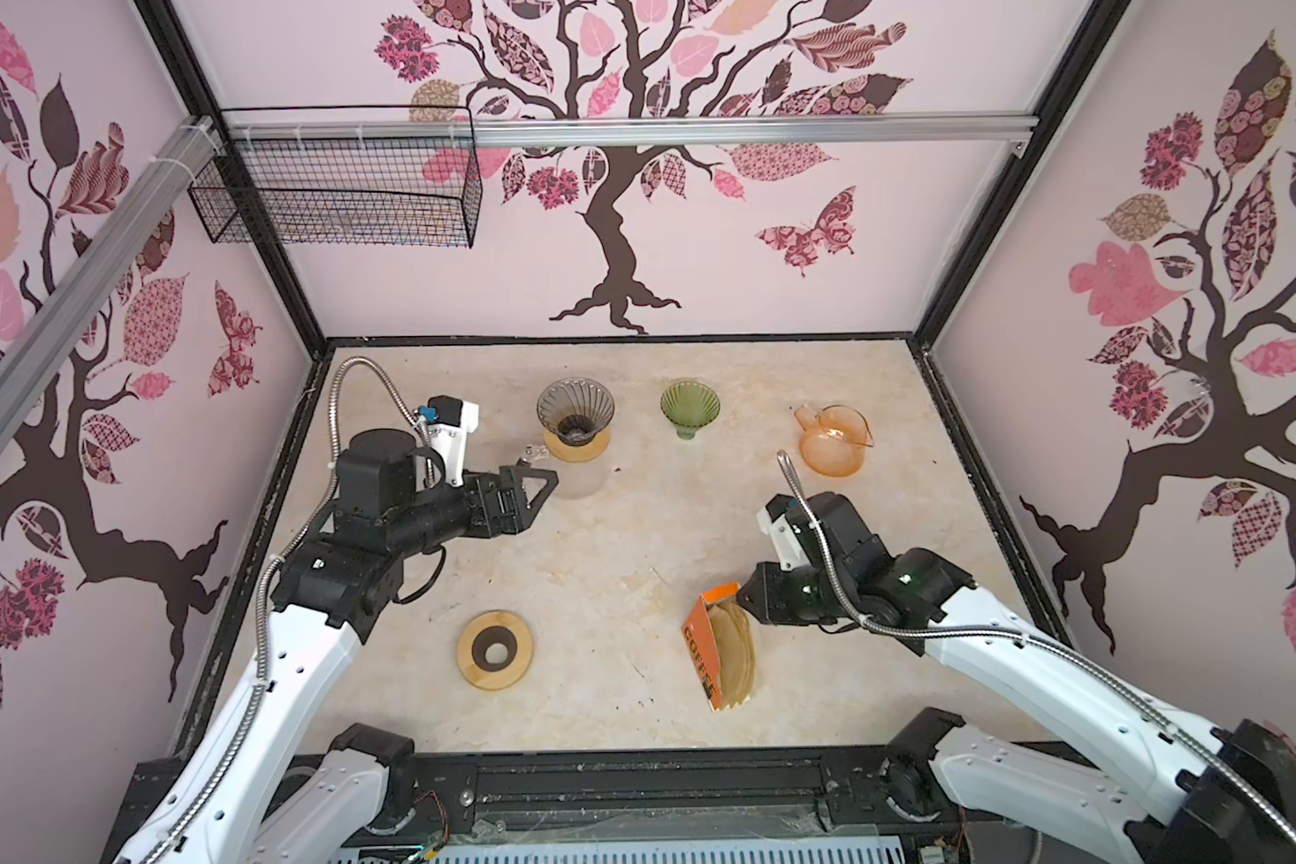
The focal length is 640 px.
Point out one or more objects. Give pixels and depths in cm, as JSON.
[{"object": "green glass dripper", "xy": [689, 404], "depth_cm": 107.5}, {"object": "white slotted cable duct", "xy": [872, 855], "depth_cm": 72.3}, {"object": "black wire basket", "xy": [413, 177], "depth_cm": 96.2}, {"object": "black base rail", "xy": [545, 797], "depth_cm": 76.2}]
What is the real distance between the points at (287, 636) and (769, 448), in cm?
80.5
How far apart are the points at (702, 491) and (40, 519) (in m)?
0.825
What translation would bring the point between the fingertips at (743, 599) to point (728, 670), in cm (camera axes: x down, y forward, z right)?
8.9, -0.3, -1.9
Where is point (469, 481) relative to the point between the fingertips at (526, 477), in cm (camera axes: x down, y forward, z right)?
-0.9, -9.9, -4.5
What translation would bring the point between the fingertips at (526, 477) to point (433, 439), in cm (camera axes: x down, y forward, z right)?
-4.9, -8.6, -8.4
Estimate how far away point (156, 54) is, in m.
0.815
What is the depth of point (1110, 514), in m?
0.851
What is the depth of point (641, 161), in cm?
101.4
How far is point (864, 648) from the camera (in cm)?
87.2
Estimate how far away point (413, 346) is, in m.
1.245
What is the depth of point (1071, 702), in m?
0.464
